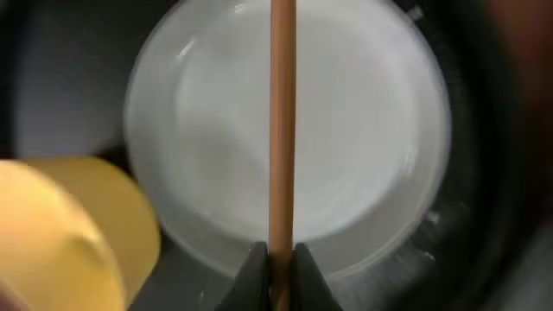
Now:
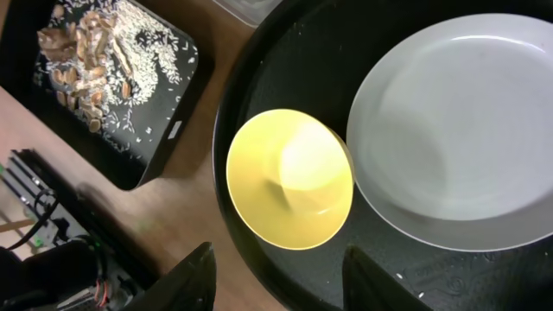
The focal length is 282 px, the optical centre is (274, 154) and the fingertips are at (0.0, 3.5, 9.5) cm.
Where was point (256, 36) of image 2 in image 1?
out of view
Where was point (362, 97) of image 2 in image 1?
[141, 108]
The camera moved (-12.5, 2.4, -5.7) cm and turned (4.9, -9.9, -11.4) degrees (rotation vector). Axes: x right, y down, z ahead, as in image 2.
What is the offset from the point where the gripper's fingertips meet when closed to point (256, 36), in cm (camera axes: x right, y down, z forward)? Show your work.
In image 1: out of view, so can't triangulate
Depth by eye ≈ 27.1 cm
Right of the camera = (x - centre x) · depth / focal length = (256 - 274) · 27.1 / 282 = -1.7 cm
Down from the camera = (y - centre y) · depth / focal length = (36 - 154) · 27.1 / 282 = -11.3 cm
Offset = (right, down, depth) - fingertips = (-1.7, -11.3, 27.1) - (0.0, 3.5, 9.5) = (-1.7, -14.8, 17.6) cm
Between the fingers? no
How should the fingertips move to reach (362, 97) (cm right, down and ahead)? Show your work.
In image 1: (141, 108)
Lens distortion: small
Corrected for the turn = (141, 108) rotated by (-4.9, 9.9, 11.4) degrees = (206, 116)
Parallax in x = 206 - 362 = -156 px
Pixels from centre = 206 - 274 = -68 px
Depth = (focal length · move right - pixels from centre · move ahead) / parallax = (282 · (-12.5) - (-68) · (-5.7)) / (-156) = (-3525 - 387.6) / (-156) = -3912.6 / (-156) = 25.1 cm
Right of the camera = (x - centre x) · depth / focal length = (362 - 274) · 25.1 / 282 = 7.8 cm
Down from the camera = (y - centre y) · depth / focal length = (97 - 154) · 25.1 / 282 = -5.1 cm
Offset = (right, down, depth) - fingertips = (7.8, -5.1, 25.1) - (0.0, 3.5, 9.5) = (7.8, -8.6, 15.6) cm
Between the fingers? no
